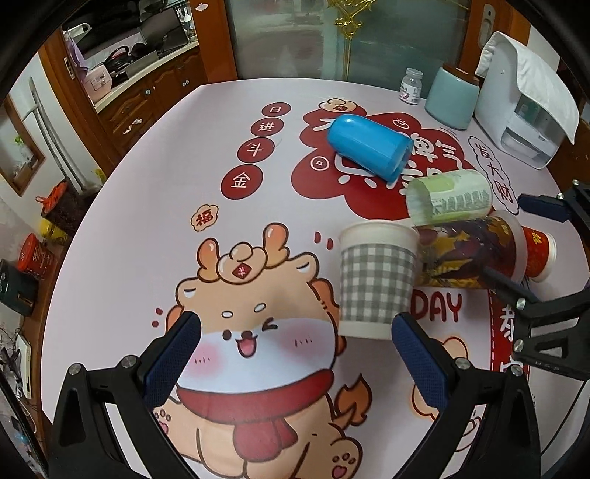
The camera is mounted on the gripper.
The surface at x=204, y=194 sits deeper in the scene than the surface at x=483, y=202, by 3.5 inches.
The camera is separated from the surface at x=347, y=118 by 9.9 inches.
The camera's distance to the surface at x=257, y=360 comes out to 7.2 inches.
The distance separating the surface at x=347, y=118 and the surface at x=385, y=313 is roughly 9.4 inches.
Depth comparison of the surface at x=346, y=76 and the surface at x=385, y=313: the farther is the surface at x=346, y=76.
Seen from the camera, the surface at x=329, y=391 lies at a depth of 6.6 inches.
